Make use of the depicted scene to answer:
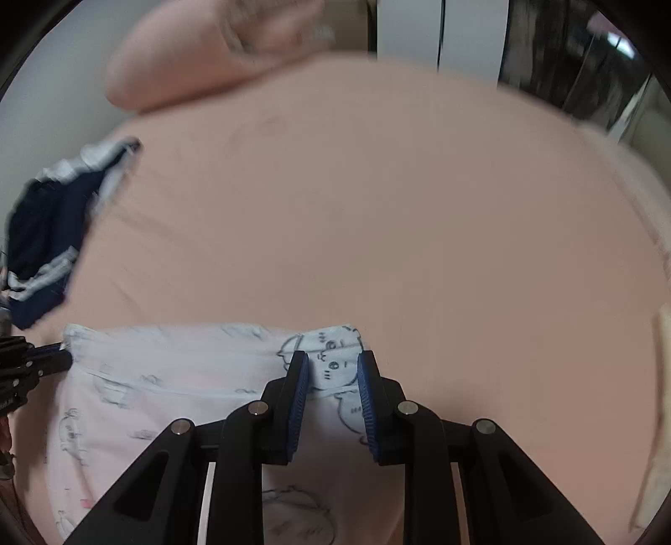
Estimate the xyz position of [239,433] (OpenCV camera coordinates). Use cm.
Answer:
(-2.9, 4.4, 6.5)

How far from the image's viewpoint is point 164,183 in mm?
233

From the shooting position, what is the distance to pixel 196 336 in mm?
135

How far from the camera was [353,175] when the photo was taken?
0.676 ft

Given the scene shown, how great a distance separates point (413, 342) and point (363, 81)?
501mm

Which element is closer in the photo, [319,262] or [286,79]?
[319,262]

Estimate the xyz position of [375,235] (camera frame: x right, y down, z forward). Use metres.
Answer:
(0.027, -0.033, 0.168)

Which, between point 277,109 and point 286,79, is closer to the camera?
point 277,109

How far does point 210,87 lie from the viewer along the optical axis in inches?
17.90

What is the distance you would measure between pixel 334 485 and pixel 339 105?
41.4cm

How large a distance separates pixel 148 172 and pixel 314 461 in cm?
37.9

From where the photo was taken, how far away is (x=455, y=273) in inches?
5.87

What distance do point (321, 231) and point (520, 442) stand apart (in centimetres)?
18.1

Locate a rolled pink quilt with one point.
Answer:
(218, 55)

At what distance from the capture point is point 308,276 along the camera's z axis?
15.3 cm

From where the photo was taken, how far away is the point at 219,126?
0.305 m

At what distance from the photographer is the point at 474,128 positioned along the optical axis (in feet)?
0.885

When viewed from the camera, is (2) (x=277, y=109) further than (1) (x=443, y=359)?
Yes
